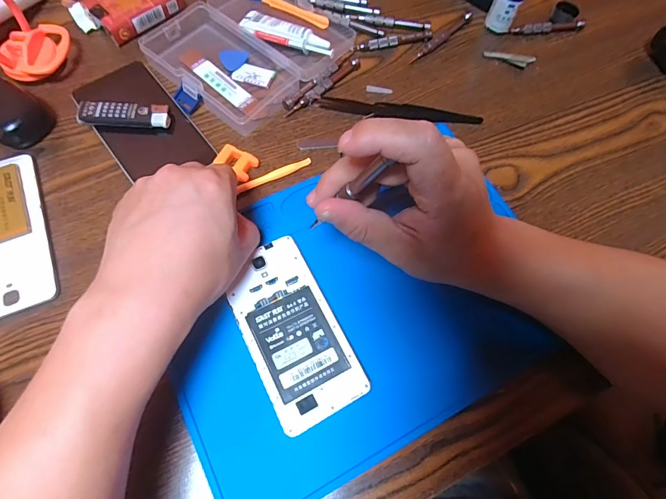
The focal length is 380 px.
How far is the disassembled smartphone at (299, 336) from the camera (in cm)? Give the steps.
Edges: (256, 250), (341, 409)
True size across the view ≈ 14.1 cm
Apparent size = √((341 − 256)² + (409 − 250)²) = 180 px
Depth = focal length × true size ÷ apparent size = 380 × 14.1 ÷ 180 = 29.8 cm
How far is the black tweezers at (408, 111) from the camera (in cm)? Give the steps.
Edges: (312, 102), (483, 119)
True size across the view ≈ 17.2 cm
Apparent size = √((483 − 312)² + (119 − 102)²) = 172 px
Depth = focal length × true size ÷ apparent size = 380 × 17.2 ÷ 172 = 38.0 cm
